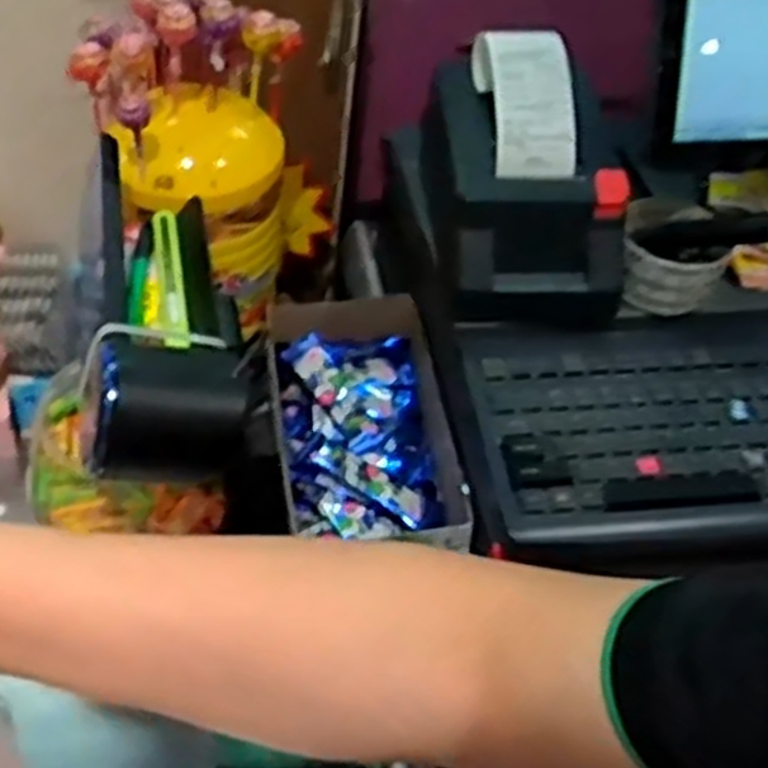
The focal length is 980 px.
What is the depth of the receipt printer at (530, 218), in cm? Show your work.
Endpoints: (504, 33), (540, 323)
True span: about 21.5 cm
Span in pixels = sqrt((540 - 504)^2 + (323 - 33)^2) = 292 px
Distance = focal length * true span / span in pixels = 980 * 21.5 / 292 = 72.2 cm
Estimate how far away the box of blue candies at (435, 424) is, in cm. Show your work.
Endpoints: (290, 301), (469, 550)
True span: about 23.8 cm
Span in pixels = sqrt((469 - 290)^2 + (550 - 301)^2) = 307 px
Distance = focal length * true span / span in pixels = 980 * 23.8 / 307 = 76.0 cm
